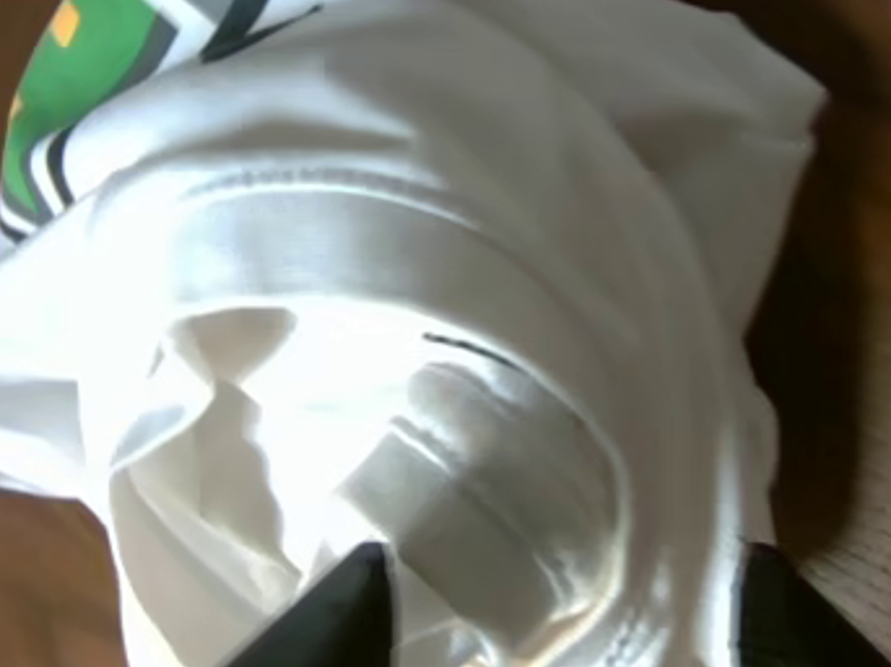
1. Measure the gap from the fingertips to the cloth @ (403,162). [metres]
0.062
